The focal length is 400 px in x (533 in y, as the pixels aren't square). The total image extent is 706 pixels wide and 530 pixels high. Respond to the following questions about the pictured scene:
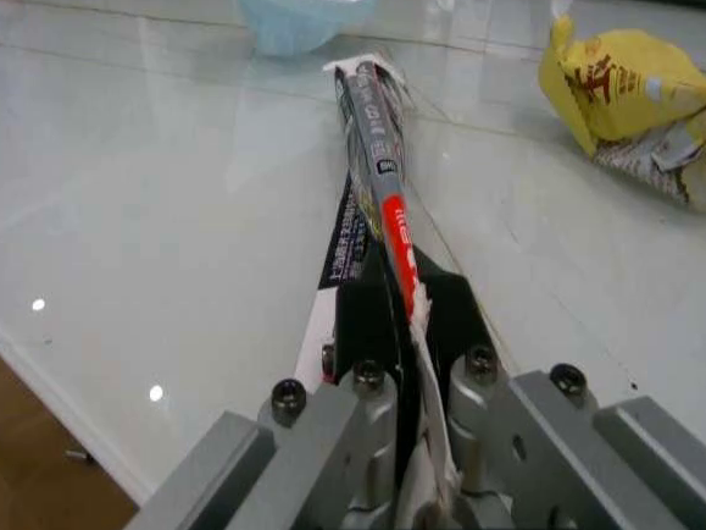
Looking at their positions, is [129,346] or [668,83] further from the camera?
[668,83]

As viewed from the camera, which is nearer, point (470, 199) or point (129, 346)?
point (129, 346)

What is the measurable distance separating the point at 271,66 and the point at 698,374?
267 mm

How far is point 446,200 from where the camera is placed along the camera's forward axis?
17.8cm

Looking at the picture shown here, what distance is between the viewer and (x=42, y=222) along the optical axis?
0.527 ft

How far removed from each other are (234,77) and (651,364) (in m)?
0.256

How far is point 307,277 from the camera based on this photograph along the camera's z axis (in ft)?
0.470

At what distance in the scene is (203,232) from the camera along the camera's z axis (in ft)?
0.522

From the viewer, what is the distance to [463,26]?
0.365m

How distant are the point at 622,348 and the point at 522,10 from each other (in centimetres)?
37.3

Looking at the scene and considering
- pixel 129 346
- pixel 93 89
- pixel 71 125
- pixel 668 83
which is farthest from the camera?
pixel 93 89

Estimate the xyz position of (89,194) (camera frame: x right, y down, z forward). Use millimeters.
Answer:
(-118, -23, 174)

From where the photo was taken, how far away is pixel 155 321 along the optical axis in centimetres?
12.9

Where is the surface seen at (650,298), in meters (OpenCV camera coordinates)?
(0.107, 0.009, 0.141)

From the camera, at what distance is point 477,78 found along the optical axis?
27.9cm

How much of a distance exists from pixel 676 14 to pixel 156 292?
1.794ft

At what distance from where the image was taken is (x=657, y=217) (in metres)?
0.174
